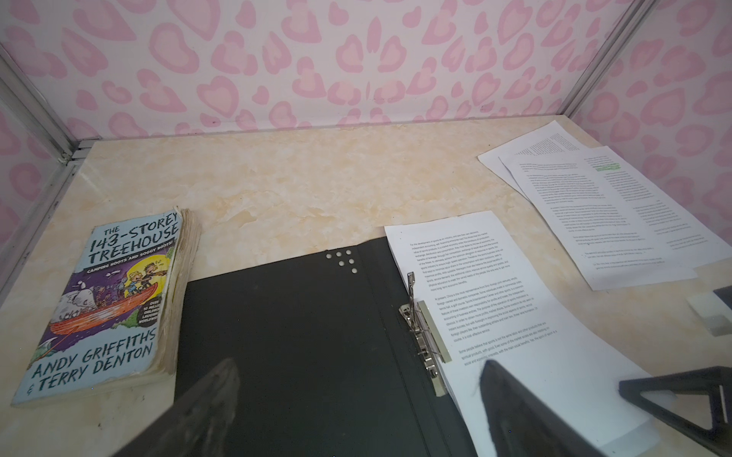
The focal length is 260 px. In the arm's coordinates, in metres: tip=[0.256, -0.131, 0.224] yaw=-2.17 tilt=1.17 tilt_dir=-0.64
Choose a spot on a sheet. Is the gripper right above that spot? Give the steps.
Sheet: at (499, 316)
Where the gripper would land: (333, 428)
Gap right in the image ~ 0.216 m
Gap up in the image ~ 0.111 m
Image right, in the arm's axes = (cos(yaw), sin(yaw)) = (cos(-2.17), sin(-2.17)) = (-0.564, -0.826)
Image up, in the arm's axes = (-sin(yaw), cos(yaw)) = (0.826, -0.564)
Move = gap right * image right + gap up * image up = 0.216 * (-0.564, -0.826) + 0.111 * (0.826, -0.564) = (-0.030, -0.241) m
Target = tip + move = (0.256, -0.131) + (-0.030, -0.241) = (0.226, -0.372) m
Length of the move = sqrt((-0.030)**2 + (-0.241)**2) = 0.243 m
Lined up (within 0.02 m)? 0.243 >= 0.02, so no
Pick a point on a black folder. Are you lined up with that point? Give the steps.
Black folder: at (336, 392)
Where the gripper would land: (333, 428)
Gap right in the image ~ 0.002 m
Gap up in the image ~ 0.029 m
Image right, in the arm's axes = (cos(yaw), sin(yaw)) = (cos(-2.17), sin(-2.17)) = (-0.564, -0.826)
Image up, in the arm's axes = (-sin(yaw), cos(yaw)) = (0.826, -0.564)
Move = gap right * image right + gap up * image up = 0.002 * (-0.564, -0.826) + 0.029 * (0.826, -0.564) = (0.023, -0.018) m
Target = tip + move = (0.256, -0.131) + (0.023, -0.018) = (0.279, -0.149) m
Length of the move = sqrt(0.023**2 + (-0.018)**2) = 0.029 m
Lined up (within 0.02 m)? 0.029 >= 0.02, so no
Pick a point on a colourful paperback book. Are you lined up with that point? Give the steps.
Colourful paperback book: at (110, 334)
Where the gripper would land: (333, 428)
Gap right in the image ~ -0.234 m
Gap up in the image ~ 0.073 m
Image right, in the arm's axes = (cos(yaw), sin(yaw)) = (cos(-2.17), sin(-2.17)) = (-0.564, -0.826)
Image up, in the arm's axes = (-sin(yaw), cos(yaw)) = (0.826, -0.564)
Move = gap right * image right + gap up * image up = -0.234 * (-0.564, -0.826) + 0.073 * (0.826, -0.564) = (0.192, 0.152) m
Target = tip + move = (0.256, -0.131) + (0.192, 0.152) = (0.448, 0.021) m
Length of the move = sqrt(0.192**2 + 0.152**2) = 0.245 m
Lined up (within 0.02 m)? 0.245 >= 0.02, so no
